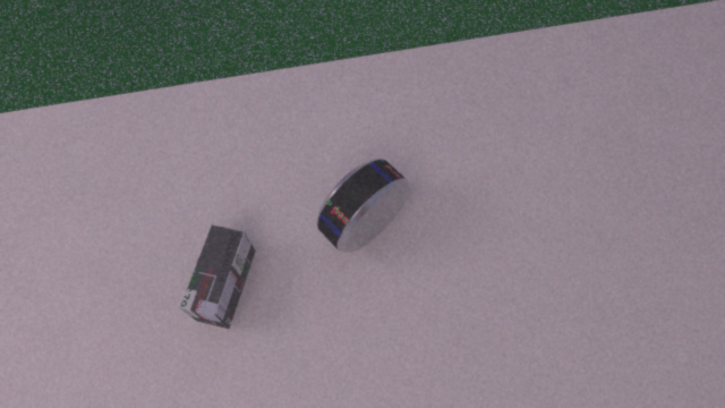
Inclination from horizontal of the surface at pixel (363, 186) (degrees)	2
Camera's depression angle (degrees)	65
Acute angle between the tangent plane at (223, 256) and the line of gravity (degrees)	90
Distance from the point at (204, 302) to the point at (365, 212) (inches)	5.8
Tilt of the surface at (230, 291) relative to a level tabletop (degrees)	89
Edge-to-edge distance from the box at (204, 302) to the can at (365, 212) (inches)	2.4
